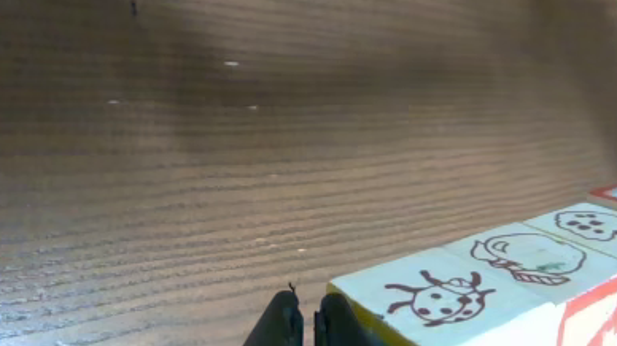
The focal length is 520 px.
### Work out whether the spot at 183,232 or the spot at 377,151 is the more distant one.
the spot at 377,151

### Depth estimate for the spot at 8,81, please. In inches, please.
about 5.6 inches

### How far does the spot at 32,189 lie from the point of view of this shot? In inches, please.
about 5.8 inches

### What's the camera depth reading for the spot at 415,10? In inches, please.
about 9.6 inches

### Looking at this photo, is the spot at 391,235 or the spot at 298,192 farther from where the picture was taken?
the spot at 391,235

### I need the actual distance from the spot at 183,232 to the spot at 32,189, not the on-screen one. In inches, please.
about 1.9 inches

